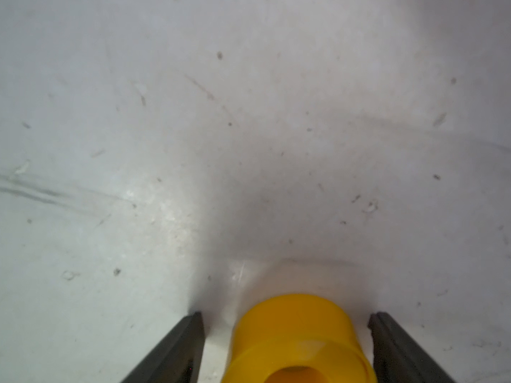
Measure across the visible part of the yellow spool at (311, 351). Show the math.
Actual span ≈ 4.4 cm
Edge pixels: (231, 351), (362, 351)
Apparent span = 362 - 231 = 131 px
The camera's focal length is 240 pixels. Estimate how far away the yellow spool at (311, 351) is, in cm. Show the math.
Depth = focal length · actual span / apparent span = 240 · 4.4 / 131 = 8.1 cm
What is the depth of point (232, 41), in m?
0.066
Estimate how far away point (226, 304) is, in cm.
9.4
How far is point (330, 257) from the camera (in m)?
0.088
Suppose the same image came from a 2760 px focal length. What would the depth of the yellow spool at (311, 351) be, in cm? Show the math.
Depth = focal length · actual span / apparent span = 2760 · 4.4 / 131 = 92.7 cm
